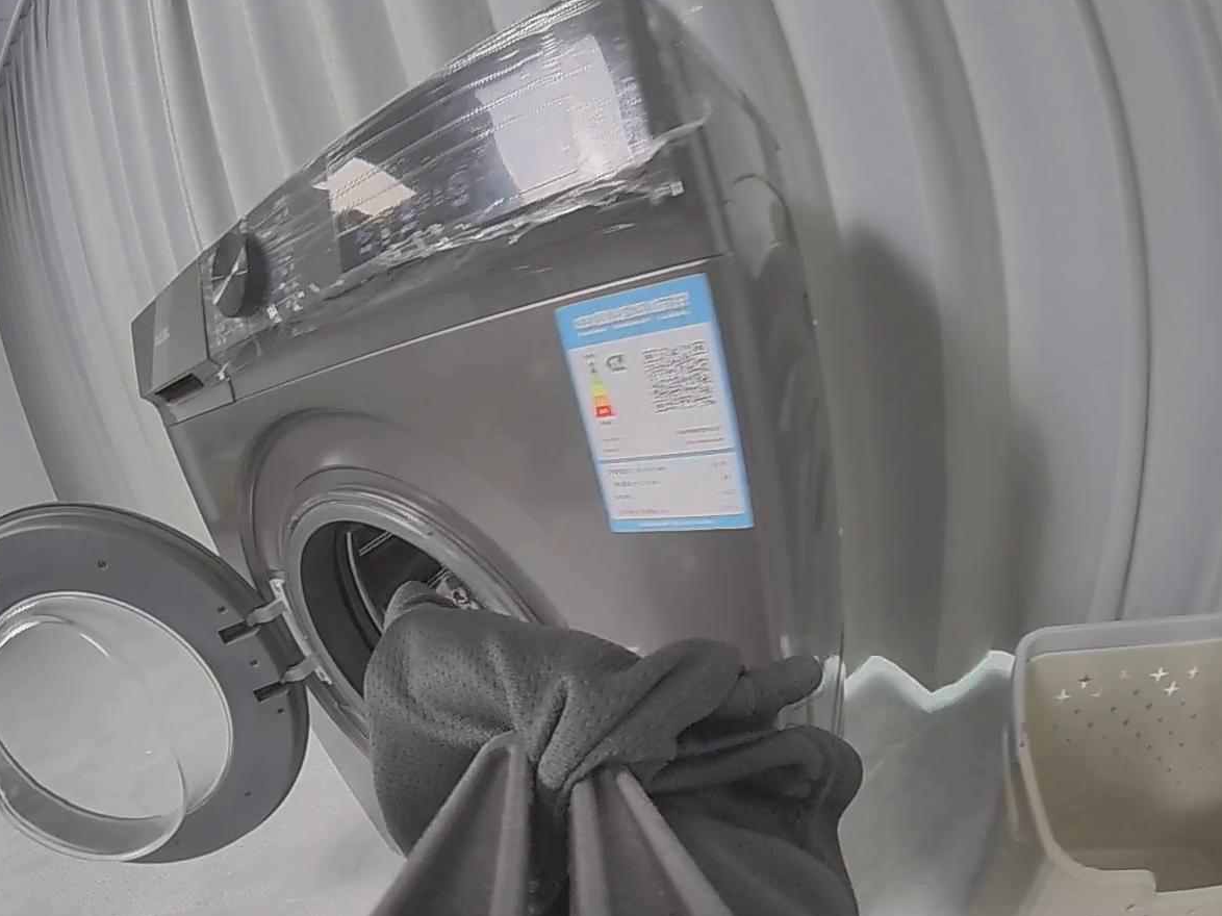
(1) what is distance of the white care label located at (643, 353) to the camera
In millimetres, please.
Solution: 221
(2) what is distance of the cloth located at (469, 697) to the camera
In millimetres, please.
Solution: 91
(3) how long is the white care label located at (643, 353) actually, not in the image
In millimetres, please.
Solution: 109
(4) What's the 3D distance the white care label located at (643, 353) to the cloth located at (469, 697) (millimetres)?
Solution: 166
